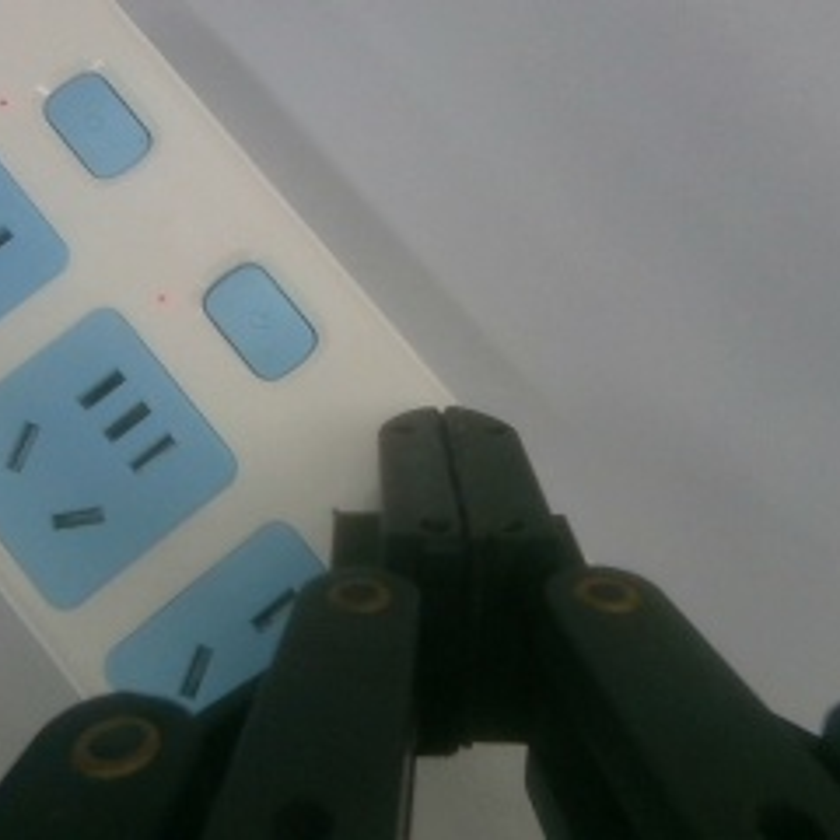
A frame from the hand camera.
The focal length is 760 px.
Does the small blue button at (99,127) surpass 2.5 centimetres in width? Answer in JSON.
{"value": false}
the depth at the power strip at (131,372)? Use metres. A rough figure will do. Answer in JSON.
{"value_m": 0.12}
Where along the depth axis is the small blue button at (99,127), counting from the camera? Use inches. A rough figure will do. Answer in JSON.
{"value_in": 5}
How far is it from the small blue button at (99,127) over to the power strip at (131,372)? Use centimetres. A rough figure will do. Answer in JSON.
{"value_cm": 4}
